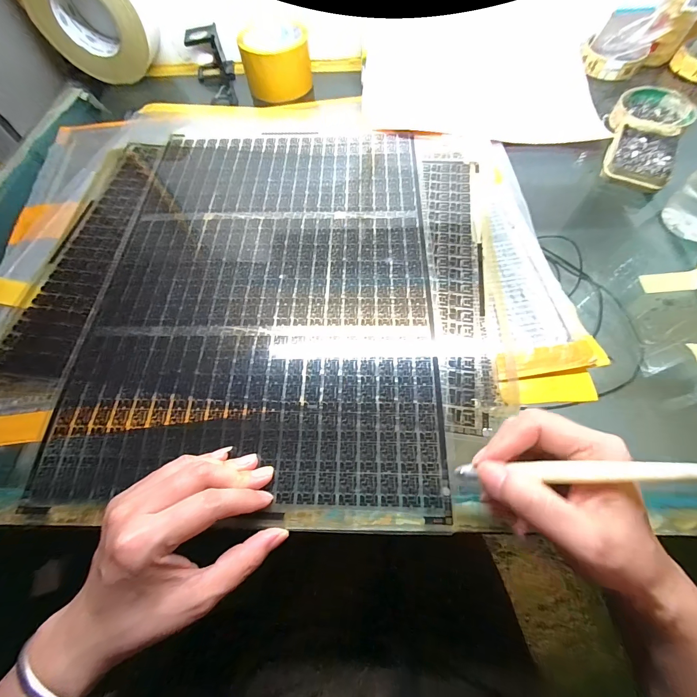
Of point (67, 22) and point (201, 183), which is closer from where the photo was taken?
point (201, 183)

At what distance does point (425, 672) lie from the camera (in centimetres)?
31.3

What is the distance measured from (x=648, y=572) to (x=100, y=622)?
283mm

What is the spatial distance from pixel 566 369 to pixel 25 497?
424 millimetres

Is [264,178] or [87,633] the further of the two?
[264,178]

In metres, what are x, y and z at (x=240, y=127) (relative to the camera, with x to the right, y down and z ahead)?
(-0.143, -0.294, 0.425)

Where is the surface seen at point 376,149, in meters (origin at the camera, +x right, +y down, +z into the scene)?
(0.034, -0.241, 0.386)

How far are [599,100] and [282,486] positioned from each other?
2.224 ft

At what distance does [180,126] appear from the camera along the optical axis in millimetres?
435

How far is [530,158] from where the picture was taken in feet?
2.100

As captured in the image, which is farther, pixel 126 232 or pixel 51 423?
pixel 126 232

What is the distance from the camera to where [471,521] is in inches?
8.75

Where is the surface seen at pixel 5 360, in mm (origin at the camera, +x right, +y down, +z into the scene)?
(-301, 10, 280)

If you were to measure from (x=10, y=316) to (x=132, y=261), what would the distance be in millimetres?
117

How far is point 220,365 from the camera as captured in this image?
0.266 m

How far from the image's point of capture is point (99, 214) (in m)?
0.358

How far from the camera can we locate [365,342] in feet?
0.889

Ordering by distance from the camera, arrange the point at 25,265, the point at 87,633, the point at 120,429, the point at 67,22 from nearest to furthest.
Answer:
1. the point at 87,633
2. the point at 120,429
3. the point at 25,265
4. the point at 67,22

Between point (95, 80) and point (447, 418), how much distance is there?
71.0cm

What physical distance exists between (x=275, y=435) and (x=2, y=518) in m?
0.202

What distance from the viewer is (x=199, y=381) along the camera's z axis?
0.857ft

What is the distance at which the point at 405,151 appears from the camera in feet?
1.256

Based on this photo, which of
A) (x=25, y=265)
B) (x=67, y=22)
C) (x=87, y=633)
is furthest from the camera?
(x=67, y=22)
